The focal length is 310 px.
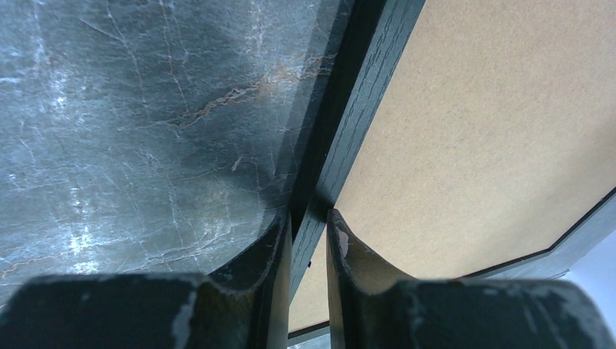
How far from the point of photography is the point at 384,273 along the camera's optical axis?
74mm

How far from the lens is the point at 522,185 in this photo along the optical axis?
23.6cm

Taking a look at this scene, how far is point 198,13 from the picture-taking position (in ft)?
0.28

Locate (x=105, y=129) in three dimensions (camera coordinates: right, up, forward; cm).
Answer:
(-6.3, 1.4, 9.4)

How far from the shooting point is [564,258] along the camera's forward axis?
0.50 metres

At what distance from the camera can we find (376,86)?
115 mm

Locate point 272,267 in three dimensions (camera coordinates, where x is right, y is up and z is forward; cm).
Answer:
(-1.0, -2.3, 7.9)

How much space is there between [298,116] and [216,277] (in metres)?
0.07

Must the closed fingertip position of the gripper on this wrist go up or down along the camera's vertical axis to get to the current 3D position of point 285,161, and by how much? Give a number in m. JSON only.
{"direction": "up", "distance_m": 0.025}

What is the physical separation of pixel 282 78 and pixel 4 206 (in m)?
0.10

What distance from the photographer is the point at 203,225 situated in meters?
0.14

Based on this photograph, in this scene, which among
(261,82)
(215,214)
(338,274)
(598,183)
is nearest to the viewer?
(338,274)

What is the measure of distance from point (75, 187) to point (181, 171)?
0.107 ft

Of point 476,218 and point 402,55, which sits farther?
point 476,218

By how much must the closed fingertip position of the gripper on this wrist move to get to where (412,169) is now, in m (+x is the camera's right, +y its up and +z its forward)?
(0.053, 0.022, 0.014)

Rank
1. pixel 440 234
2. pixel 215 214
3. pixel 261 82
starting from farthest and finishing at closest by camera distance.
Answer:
1. pixel 440 234
2. pixel 215 214
3. pixel 261 82

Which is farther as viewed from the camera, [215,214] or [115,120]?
[215,214]

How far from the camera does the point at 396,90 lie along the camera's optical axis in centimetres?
12.5

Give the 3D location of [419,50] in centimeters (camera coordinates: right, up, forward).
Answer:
(4.0, 4.7, 11.7)

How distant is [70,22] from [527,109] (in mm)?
203

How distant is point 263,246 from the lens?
0.315 ft

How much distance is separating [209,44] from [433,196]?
0.15m

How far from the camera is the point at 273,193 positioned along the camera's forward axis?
143 millimetres

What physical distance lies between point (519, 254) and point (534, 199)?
14.1 centimetres

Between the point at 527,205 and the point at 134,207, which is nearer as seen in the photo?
the point at 134,207

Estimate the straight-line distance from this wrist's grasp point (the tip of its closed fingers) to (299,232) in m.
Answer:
0.01

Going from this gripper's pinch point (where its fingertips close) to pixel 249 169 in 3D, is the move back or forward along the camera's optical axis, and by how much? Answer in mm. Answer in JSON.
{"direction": "back", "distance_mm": 22}
